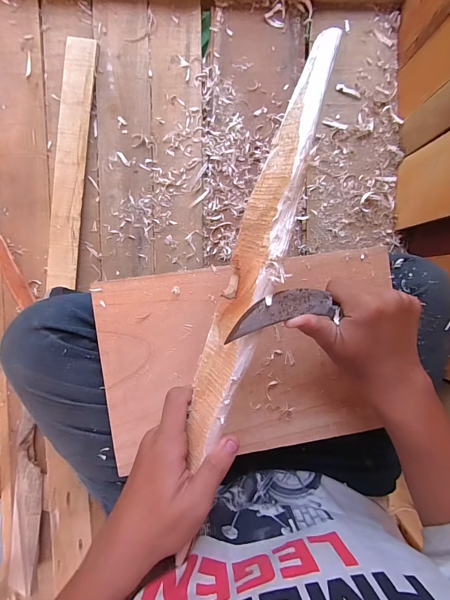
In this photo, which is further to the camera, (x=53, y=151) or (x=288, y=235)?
(x=53, y=151)

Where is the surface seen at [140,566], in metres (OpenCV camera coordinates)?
(-0.062, 0.194, 0.240)

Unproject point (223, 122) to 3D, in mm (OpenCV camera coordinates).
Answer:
(-2, -305, 565)

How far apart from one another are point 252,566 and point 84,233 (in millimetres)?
522

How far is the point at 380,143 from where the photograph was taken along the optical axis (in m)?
0.568

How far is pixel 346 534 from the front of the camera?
30.5cm

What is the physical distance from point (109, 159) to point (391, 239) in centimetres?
50.7

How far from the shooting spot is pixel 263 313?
0.245 meters

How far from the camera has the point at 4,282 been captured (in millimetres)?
565

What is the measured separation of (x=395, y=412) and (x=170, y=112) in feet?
1.824

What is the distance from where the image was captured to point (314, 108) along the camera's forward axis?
240 millimetres

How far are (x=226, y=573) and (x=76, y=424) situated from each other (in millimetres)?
213

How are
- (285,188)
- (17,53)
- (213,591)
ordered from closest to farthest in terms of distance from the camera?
1. (285,188)
2. (213,591)
3. (17,53)

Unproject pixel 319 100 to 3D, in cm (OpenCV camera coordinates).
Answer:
(6.9, -14.5, 23.9)

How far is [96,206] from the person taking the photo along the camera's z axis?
1.869 ft

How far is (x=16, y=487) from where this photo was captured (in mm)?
578

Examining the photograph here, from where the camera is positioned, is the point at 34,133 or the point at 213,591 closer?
the point at 213,591

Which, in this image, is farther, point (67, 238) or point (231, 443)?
point (67, 238)

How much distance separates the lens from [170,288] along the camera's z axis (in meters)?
0.352

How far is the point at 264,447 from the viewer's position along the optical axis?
1.174 ft

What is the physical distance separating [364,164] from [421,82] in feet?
0.434

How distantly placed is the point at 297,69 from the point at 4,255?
59.7 centimetres

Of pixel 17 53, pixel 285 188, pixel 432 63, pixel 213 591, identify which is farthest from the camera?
pixel 17 53
